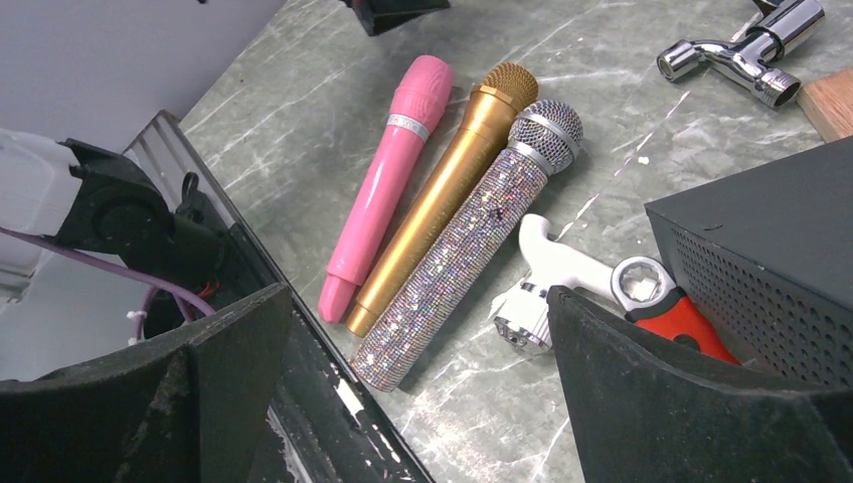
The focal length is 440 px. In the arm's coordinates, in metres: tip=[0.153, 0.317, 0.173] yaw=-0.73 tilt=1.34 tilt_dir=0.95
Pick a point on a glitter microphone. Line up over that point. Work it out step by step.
Glitter microphone: at (546, 133)
Where the gripper would land: (533, 365)
Offset right in the image ≈ 0.034 m
Offset up in the image ≈ 0.139 m
Image right, in the arm's axes = (cos(yaw), sin(yaw)) = (cos(-0.73), sin(-0.73)) = (0.745, -0.667)
Image up, in the arm's axes = (-sin(yaw), cos(yaw)) = (0.667, 0.745)
Move = offset right × image right + offset up × image up = 0.034 × (0.745, -0.667) + 0.139 × (0.667, 0.745) = (0.118, 0.081) m
Goal = tip + move = (0.153, 0.317) + (0.118, 0.081) = (0.271, 0.398) m
Distance to move = √(0.118² + 0.081²) = 0.143 m
Lined up already (within 0.02 m)? 0.143 ≥ 0.02, so no
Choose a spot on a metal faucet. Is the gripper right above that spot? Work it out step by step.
Metal faucet: at (744, 54)
Where the gripper would land: (533, 365)
Offset right in the image ≈ 0.160 m
Offset up in the image ≈ 0.181 m
Image right, in the arm's axes = (cos(yaw), sin(yaw)) = (cos(-0.73), sin(-0.73)) = (0.745, -0.667)
Image up, in the arm's axes = (-sin(yaw), cos(yaw)) = (0.667, 0.745)
Move = offset right × image right + offset up × image up = 0.160 × (0.745, -0.667) + 0.181 × (0.667, 0.745) = (0.240, 0.028) m
Goal = tip + move = (0.153, 0.317) + (0.240, 0.028) = (0.393, 0.345) m
Distance to move = √(0.240² + 0.028²) = 0.242 m
Lined up (within 0.02 m)? 0.242 ≥ 0.02, so no
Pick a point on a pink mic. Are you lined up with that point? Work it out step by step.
Pink mic: at (421, 95)
Where the gripper would land: (533, 365)
Offset right in the image ≈ -0.060 m
Offset up in the image ≈ 0.212 m
Image right, in the arm's axes = (cos(yaw), sin(yaw)) = (cos(-0.73), sin(-0.73)) = (0.745, -0.667)
Image up, in the arm's axes = (-sin(yaw), cos(yaw)) = (0.667, 0.745)
Move = offset right × image right + offset up × image up = -0.060 × (0.745, -0.667) + 0.212 × (0.667, 0.745) = (0.097, 0.198) m
Goal = tip + move = (0.153, 0.317) + (0.097, 0.198) = (0.250, 0.515) m
Distance to move = √(0.097² + 0.198²) = 0.220 m
Lined up (within 0.02 m)? 0.220 ≥ 0.02, so no
